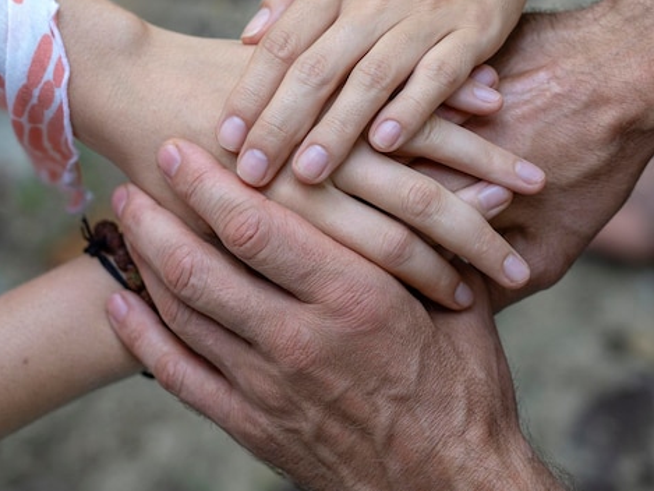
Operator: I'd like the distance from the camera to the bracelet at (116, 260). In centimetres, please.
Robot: approx. 58.1 cm
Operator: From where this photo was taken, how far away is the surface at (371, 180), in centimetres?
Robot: approx. 54.5 cm
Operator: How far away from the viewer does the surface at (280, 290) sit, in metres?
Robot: approx. 0.550 m
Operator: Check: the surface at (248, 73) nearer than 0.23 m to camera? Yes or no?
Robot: no
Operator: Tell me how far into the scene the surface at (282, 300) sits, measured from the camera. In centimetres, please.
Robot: approx. 54.6 cm
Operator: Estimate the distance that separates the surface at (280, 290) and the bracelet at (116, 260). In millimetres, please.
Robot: approx. 66 mm
